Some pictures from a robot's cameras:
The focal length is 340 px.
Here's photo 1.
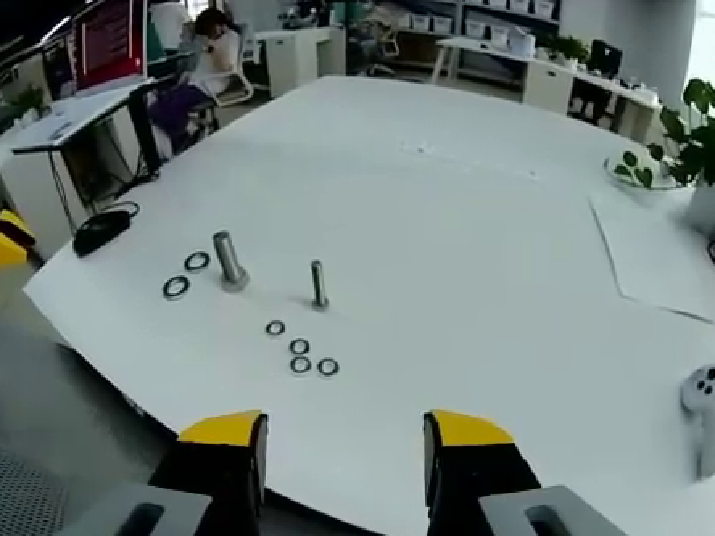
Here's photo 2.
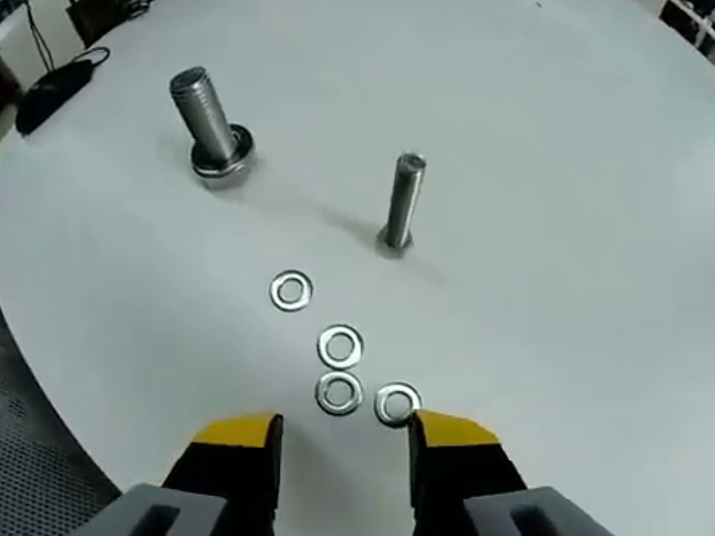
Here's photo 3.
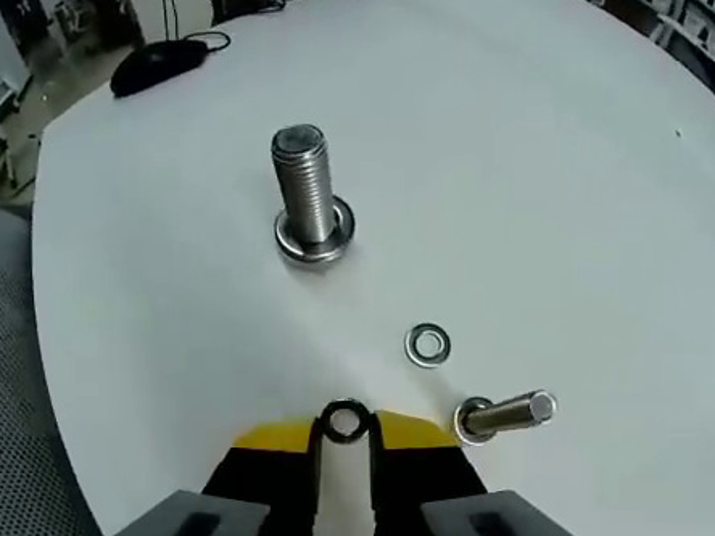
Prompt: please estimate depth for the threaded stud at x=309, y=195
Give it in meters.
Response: 0.122 m.

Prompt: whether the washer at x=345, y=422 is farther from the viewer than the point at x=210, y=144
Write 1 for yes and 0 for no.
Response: 0

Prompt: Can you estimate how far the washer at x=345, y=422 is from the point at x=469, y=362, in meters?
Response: 0.058 m.

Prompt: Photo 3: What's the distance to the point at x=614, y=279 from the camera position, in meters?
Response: 0.155 m.

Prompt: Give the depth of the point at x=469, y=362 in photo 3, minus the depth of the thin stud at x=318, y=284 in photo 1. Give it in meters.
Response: -0.177 m.

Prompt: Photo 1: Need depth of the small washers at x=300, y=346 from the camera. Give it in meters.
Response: 0.305 m.

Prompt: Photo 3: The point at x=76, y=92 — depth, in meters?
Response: 1.877 m.

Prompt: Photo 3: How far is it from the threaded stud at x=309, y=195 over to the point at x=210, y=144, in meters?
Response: 0.133 m.

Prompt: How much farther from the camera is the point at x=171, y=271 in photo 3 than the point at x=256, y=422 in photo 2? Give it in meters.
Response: 0.066 m.

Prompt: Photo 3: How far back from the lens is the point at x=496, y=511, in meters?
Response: 0.051 m.

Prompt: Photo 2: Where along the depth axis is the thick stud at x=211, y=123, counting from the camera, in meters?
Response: 0.136 m.

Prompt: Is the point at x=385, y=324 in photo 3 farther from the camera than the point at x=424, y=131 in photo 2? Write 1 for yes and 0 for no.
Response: 0

